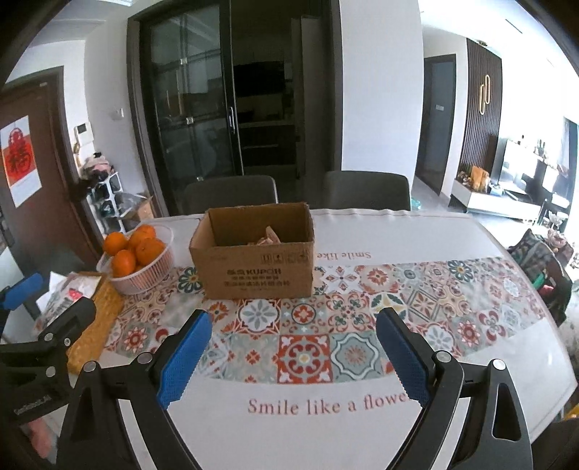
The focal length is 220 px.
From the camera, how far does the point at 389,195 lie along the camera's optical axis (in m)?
0.796

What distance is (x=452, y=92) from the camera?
5.856 feet

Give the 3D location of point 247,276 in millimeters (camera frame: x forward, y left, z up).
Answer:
(424, 87, -52)

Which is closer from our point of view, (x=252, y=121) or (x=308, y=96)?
(x=308, y=96)

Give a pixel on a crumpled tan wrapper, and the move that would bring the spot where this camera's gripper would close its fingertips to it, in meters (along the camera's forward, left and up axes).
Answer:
[268,237], offset (0.386, 0.058, 0.063)

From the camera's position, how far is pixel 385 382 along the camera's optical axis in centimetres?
30.8

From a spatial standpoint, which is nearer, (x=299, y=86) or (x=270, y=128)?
(x=299, y=86)

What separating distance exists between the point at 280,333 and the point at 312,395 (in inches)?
5.36

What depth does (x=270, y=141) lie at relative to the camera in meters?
3.073

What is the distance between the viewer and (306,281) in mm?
437

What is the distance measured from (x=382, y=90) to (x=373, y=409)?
1615 millimetres

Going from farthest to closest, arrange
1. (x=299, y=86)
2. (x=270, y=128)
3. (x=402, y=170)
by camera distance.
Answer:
1. (x=270, y=128)
2. (x=402, y=170)
3. (x=299, y=86)

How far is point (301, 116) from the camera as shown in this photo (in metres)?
1.476

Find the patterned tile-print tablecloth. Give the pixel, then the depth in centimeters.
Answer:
(308, 347), 37.8 centimeters

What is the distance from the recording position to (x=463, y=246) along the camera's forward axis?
584 millimetres

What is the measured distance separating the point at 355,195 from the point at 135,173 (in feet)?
5.734

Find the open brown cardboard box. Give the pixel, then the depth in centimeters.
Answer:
(253, 253), 38.8 centimeters

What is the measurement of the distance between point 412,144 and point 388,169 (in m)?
0.281

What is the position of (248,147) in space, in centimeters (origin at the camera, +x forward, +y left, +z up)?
(312.9, 68.9, 155.5)

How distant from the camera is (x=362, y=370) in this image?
0.333 m
